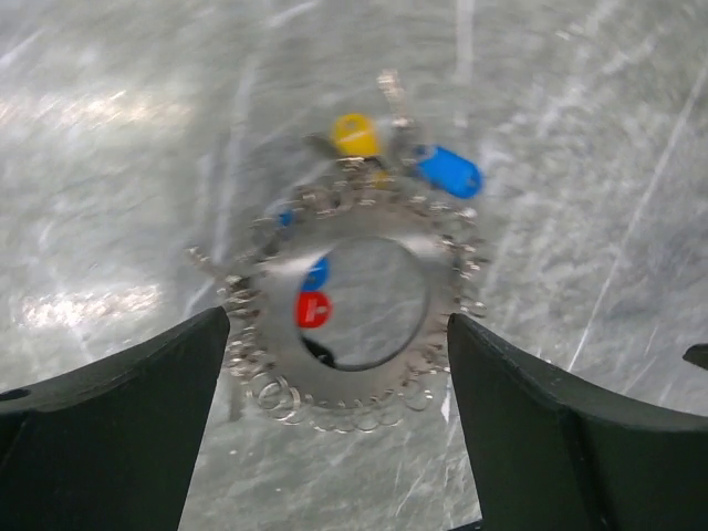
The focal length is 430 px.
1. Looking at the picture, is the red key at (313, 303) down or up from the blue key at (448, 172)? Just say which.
down
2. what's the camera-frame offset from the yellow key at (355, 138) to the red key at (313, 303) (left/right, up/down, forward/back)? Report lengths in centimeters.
left by 2.5, down by 9.2 and forward by 1.7
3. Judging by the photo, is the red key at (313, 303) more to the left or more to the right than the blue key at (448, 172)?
left
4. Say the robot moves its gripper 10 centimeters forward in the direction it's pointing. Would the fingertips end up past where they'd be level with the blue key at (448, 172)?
no
